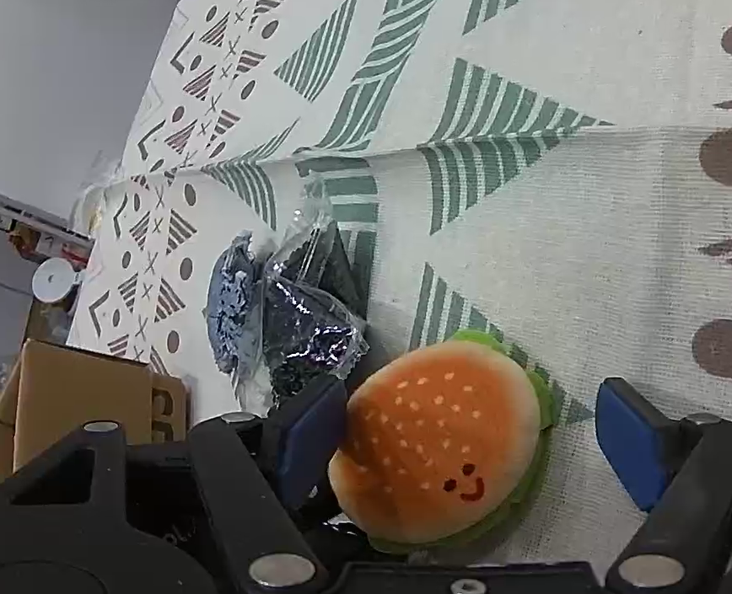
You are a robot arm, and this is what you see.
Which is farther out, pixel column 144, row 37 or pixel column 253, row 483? Looks like pixel column 144, row 37.
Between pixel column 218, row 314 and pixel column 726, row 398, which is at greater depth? Pixel column 218, row 314, I'd say.
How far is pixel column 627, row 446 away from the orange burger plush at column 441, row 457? It's about 53 millimeters.
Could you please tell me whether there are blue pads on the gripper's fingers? Yes, the gripper's fingers have blue pads.
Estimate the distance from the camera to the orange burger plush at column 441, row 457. 147 millimeters.
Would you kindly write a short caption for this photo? Smiling burger plush between gripper fingers
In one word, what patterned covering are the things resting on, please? Tablecloth
